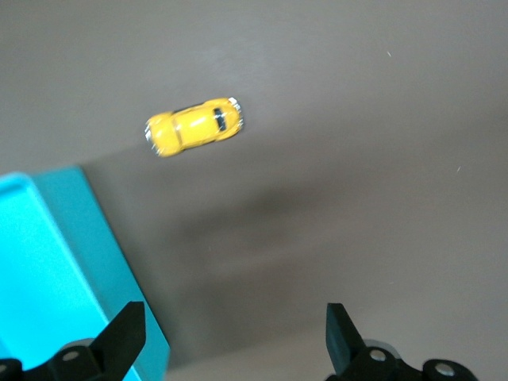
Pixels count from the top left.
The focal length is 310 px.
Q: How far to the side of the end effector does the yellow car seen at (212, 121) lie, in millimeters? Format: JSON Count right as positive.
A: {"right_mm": -40}
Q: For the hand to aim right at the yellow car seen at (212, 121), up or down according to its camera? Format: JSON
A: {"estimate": "up"}
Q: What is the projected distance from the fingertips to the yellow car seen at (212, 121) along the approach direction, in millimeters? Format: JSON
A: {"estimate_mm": 194}
